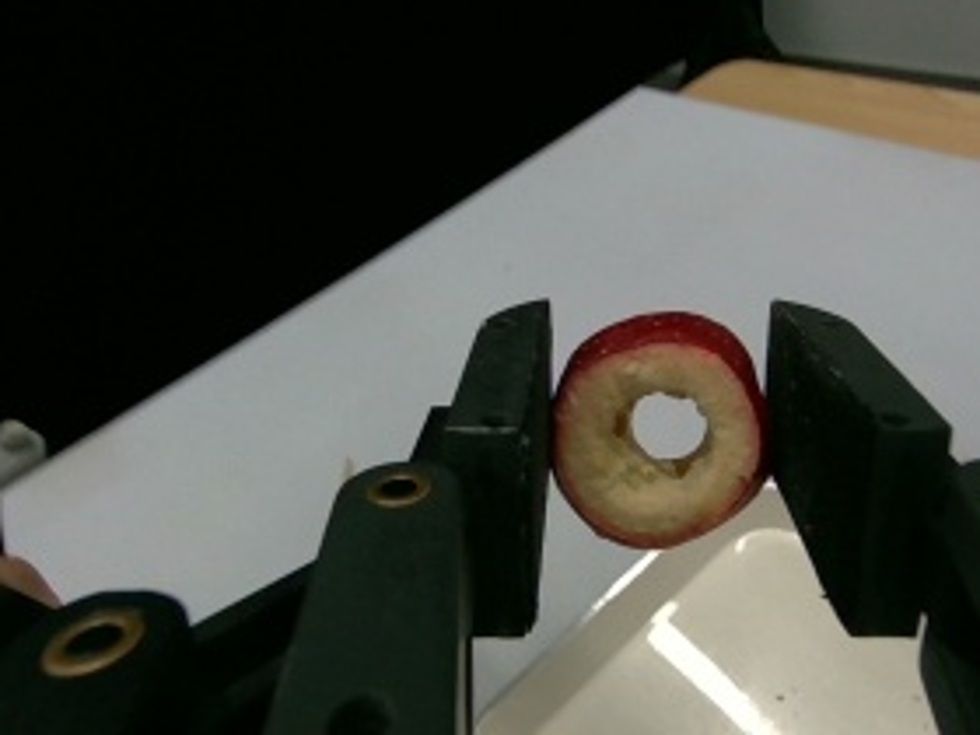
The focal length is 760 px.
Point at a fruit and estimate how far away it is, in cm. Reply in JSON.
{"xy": [649, 498], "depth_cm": 8.4}
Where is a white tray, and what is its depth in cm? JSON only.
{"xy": [712, 649], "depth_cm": 24.3}
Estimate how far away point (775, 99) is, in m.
0.556
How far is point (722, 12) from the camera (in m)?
1.405
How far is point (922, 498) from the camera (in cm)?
7.1
